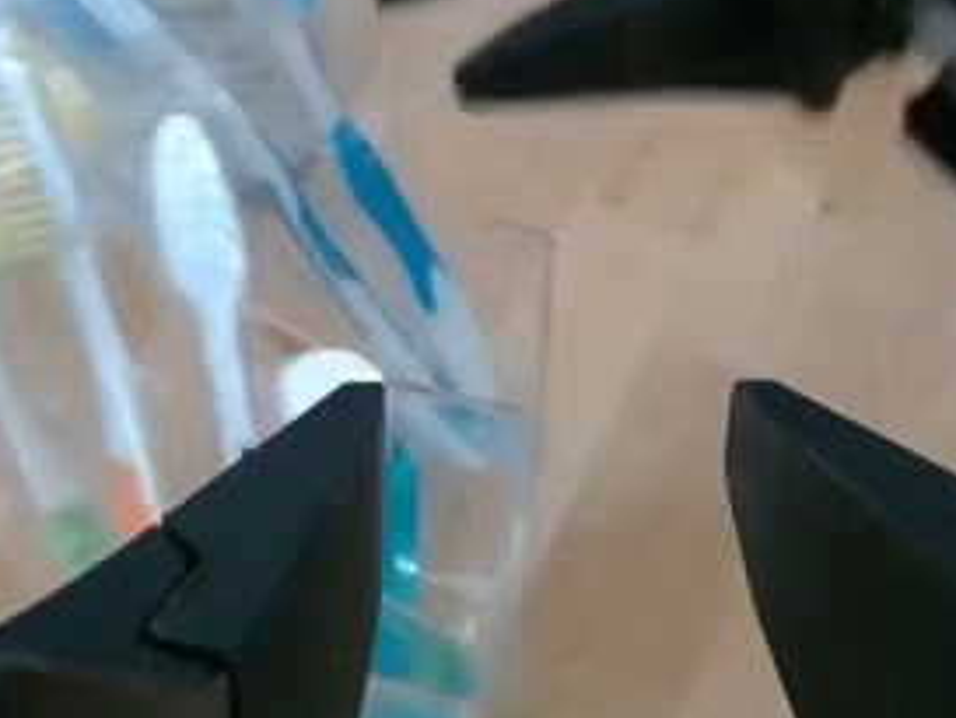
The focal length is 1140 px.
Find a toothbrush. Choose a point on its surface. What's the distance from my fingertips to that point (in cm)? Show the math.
Where the fingertips would meet: at (552, 419), depth ≈ 11.0 cm
Toothbrush: at (194, 204), depth ≈ 17.7 cm
Ahead = object depth − fingertip depth = 17.7 − 11.0 = 6.7 cm
Right of the fingertips ≈ -4.9 cm
Down from the fingertips ≈ -2.2 cm
Distance = √(ahead² + right² + down²) = √(6.7² + (-4.9)² + (-2.2)²) = 8.6 cm
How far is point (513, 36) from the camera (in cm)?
21.9
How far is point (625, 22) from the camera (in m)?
0.219
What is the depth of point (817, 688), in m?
0.086
